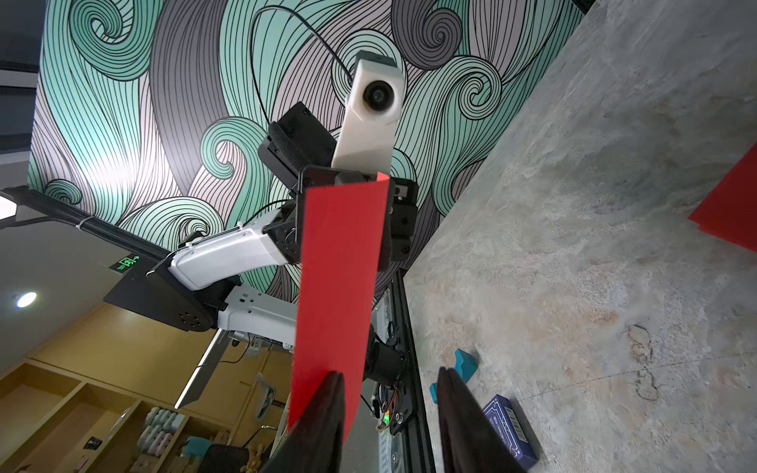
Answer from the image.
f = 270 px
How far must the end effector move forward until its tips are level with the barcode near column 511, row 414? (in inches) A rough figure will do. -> 4 in.
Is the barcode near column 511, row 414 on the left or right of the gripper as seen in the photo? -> Right.
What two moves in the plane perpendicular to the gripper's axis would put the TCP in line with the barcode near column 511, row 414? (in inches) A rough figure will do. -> 5 in right, 8 in down.
